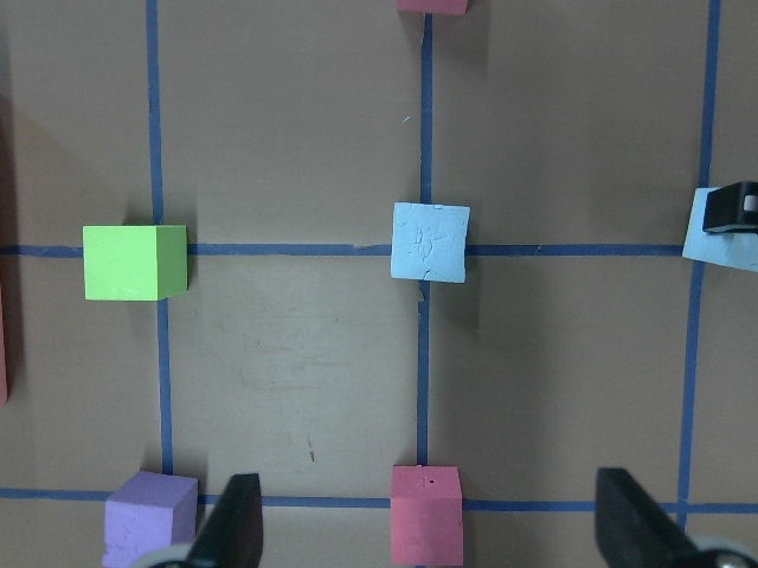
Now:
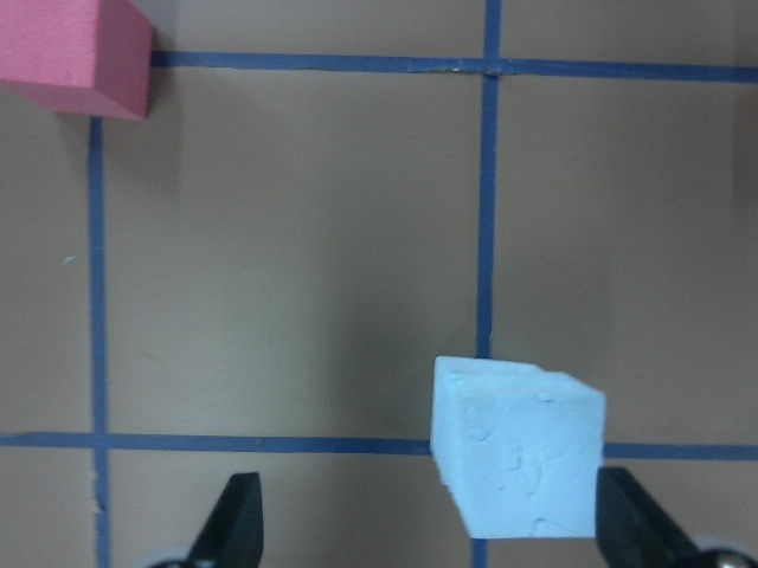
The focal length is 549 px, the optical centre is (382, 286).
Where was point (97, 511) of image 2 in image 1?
[426, 299]
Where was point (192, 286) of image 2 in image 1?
[495, 137]
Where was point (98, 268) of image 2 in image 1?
[428, 125]
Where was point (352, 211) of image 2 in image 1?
[611, 78]
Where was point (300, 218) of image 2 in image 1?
[573, 84]
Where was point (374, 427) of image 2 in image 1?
[624, 236]
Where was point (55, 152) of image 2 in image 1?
[397, 41]
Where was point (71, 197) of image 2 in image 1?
[409, 73]
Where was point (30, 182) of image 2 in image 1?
[379, 64]
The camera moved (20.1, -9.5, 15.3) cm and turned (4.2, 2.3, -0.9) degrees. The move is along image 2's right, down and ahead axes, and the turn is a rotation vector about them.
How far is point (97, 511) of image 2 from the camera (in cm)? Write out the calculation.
Same point in image 1: (426, 299)
Lens distortion: small
With the camera's turn undone = (426, 299) rotated by (-4.2, -2.3, 0.9) degrees = (403, 340)
Parallax in x = 403 - 97 = 306 px
Pixels from centre = 403 - 382 = 21 px
Depth = (focal length · move right - pixels from centre · move ahead) / parallax = (549 · 20.1 - 21 · 15.3) / 306 = (11034.9 - 321.3) / 306 = 10713.6 / 306 = 35.0 cm
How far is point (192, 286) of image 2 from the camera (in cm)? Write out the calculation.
Same point in image 1: (495, 137)
Lens distortion: small
With the camera's turn undone = (495, 137) rotated by (-4.2, -2.3, 0.9) degrees = (472, 182)
Parallax in x = 472 - 192 = 280 px
Pixels from centre = 472 - 382 = 90 px
Depth = (focal length · move right - pixels from centre · move ahead) / parallax = (549 · 20.1 - 90 · 15.3) / 280 = (11034.9 - 1377) / 280 = 9657.9 / 280 = 34.5 cm
